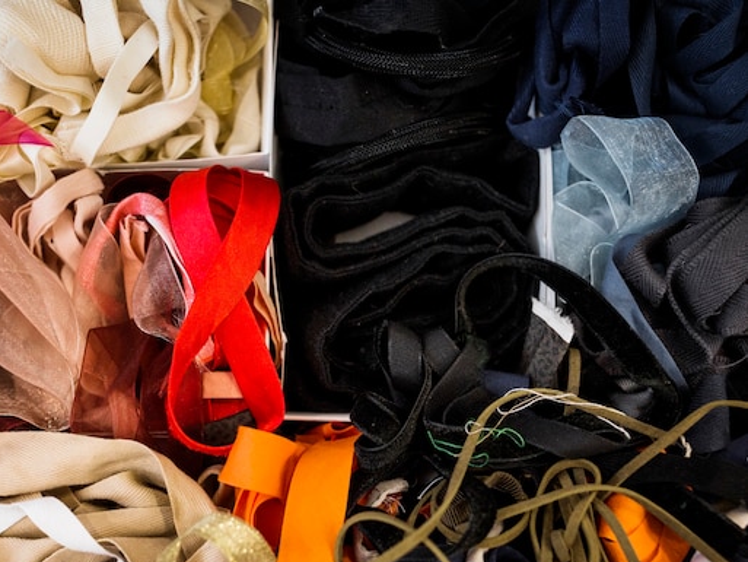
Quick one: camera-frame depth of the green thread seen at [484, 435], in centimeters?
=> 42.2 cm
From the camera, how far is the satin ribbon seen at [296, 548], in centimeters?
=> 41.2 cm
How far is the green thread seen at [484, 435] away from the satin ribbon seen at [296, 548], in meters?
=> 0.082 m
